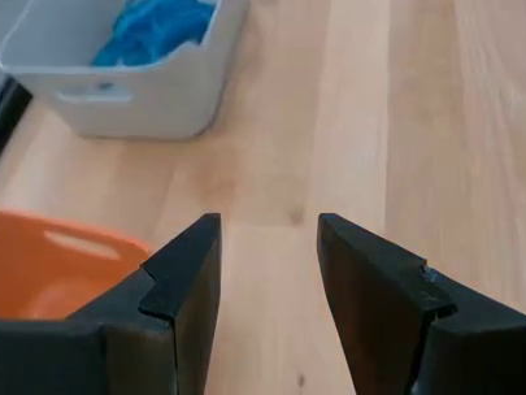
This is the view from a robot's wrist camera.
Q: How far is the orange basket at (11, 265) from where the fingertips are? Give it in cm. Answer in a sentence.
A: The Euclidean distance from the gripper fingertips to the orange basket is 19.4 cm.
